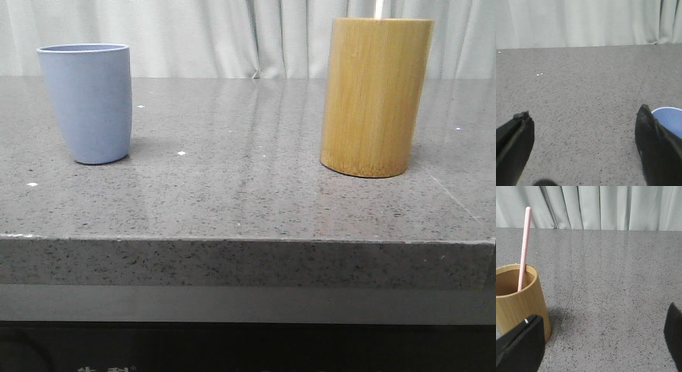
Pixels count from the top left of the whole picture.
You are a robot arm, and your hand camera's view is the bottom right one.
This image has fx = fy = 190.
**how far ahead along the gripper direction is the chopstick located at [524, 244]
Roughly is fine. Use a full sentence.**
The forward offset of the chopstick located at [524, 244] from the gripper's fingertips along the gripper's pointing direction is 20 cm.

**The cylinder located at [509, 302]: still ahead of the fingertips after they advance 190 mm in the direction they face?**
No.

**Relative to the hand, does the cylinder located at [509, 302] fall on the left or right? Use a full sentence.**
To grasp the cylinder located at [509, 302], the jaws have to slide left.

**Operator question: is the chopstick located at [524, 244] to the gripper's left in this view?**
Yes.

